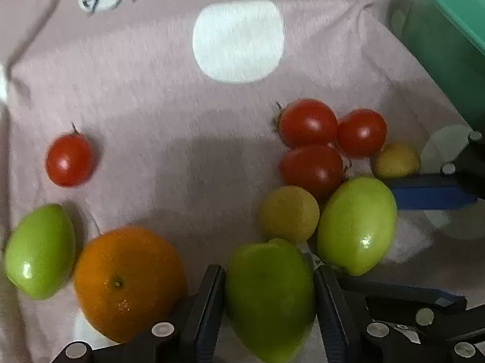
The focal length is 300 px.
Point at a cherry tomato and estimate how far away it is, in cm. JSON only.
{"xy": [308, 120], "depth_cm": 15.0}
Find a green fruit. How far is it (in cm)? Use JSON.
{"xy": [356, 232], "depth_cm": 11.9}
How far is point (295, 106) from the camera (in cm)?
15.2
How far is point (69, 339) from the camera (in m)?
0.104
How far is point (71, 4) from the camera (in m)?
0.203
